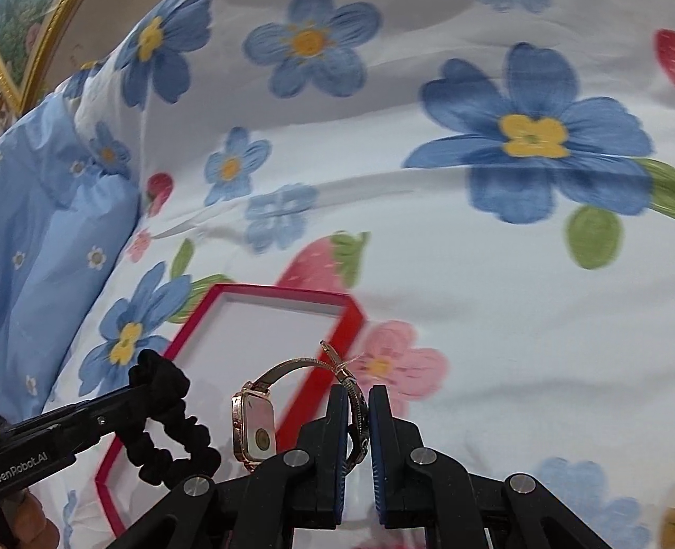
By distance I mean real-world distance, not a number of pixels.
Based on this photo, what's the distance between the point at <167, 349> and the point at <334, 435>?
It's about 31 cm.
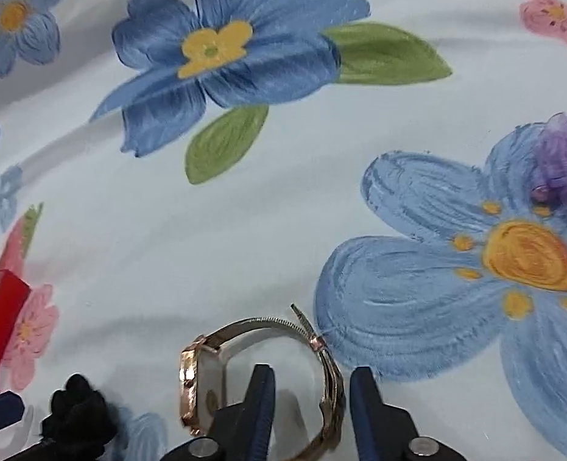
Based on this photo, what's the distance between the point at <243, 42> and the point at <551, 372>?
It's about 33 cm.
